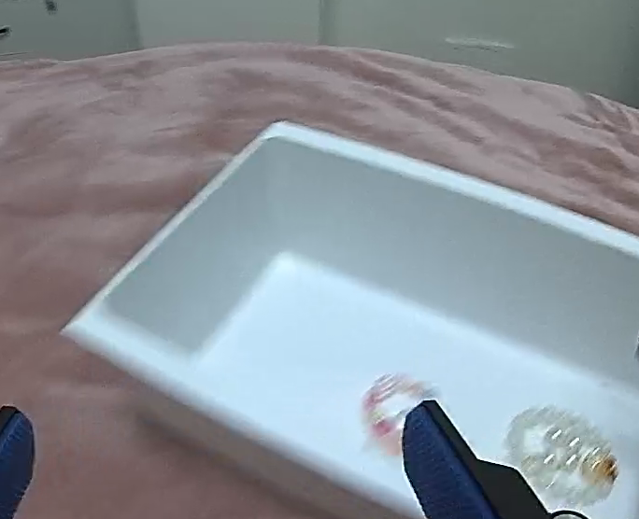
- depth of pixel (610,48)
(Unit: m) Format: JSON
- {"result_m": 1.221}
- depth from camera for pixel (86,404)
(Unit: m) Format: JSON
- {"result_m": 0.302}
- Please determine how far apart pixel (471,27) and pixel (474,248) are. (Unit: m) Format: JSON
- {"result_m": 1.071}
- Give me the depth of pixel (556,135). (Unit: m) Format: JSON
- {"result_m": 0.486}
